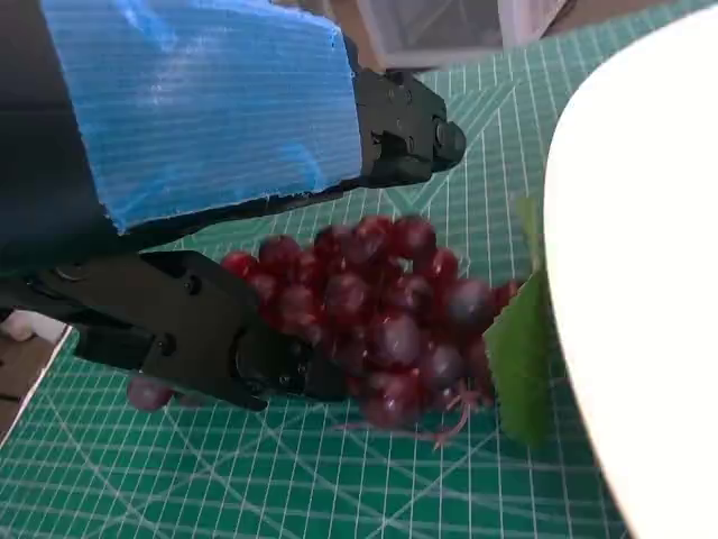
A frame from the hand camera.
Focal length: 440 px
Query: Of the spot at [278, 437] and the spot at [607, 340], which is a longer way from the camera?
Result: the spot at [278, 437]
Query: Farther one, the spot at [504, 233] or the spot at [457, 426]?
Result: the spot at [504, 233]
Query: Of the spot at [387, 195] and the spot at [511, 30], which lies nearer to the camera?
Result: the spot at [387, 195]
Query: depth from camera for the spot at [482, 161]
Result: about 23.9 centimeters
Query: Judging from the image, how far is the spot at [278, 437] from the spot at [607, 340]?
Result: about 13.1 centimeters
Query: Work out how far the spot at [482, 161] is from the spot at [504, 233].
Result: about 5.5 centimeters
